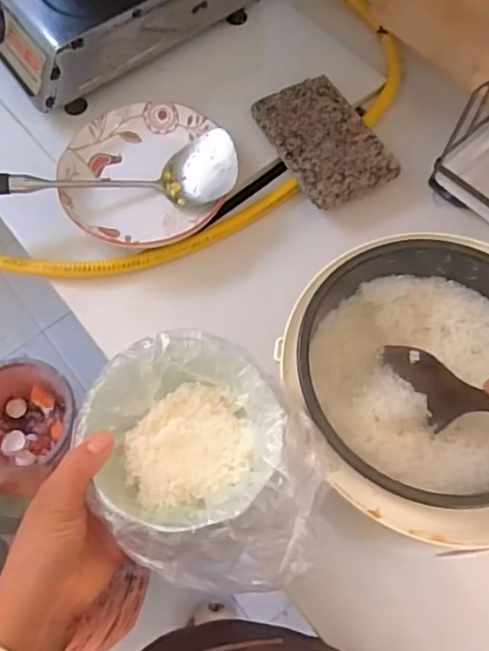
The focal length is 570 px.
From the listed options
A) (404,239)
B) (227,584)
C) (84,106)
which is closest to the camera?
(227,584)

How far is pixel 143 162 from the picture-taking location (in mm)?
720

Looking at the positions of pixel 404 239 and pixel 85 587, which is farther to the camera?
pixel 404 239

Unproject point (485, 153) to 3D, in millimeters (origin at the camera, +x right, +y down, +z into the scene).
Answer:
(309, -221, 739)

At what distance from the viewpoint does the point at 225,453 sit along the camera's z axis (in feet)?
1.395

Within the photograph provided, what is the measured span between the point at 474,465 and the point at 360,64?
1.894 feet

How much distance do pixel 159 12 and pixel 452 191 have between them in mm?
435

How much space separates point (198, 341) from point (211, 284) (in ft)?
0.843

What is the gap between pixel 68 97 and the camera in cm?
73.6

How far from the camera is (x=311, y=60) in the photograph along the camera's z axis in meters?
0.796

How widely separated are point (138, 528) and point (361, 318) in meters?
0.269

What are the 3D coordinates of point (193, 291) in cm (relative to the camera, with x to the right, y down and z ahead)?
(-6.1, -4.2, 68.5)

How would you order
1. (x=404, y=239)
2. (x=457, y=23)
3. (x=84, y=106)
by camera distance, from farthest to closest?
(x=84, y=106) > (x=457, y=23) > (x=404, y=239)

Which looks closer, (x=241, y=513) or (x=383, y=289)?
(x=241, y=513)

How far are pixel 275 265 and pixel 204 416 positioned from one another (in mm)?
290

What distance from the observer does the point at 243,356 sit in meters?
0.433

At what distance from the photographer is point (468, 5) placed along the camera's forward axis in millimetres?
646

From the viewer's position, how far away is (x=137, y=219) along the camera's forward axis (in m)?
0.675

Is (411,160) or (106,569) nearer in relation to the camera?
(106,569)

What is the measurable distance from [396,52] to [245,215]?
13.13 inches

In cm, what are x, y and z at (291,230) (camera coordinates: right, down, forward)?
(5.8, -11.6, 69.5)

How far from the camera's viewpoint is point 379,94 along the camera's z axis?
769 mm

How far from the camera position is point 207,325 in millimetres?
686
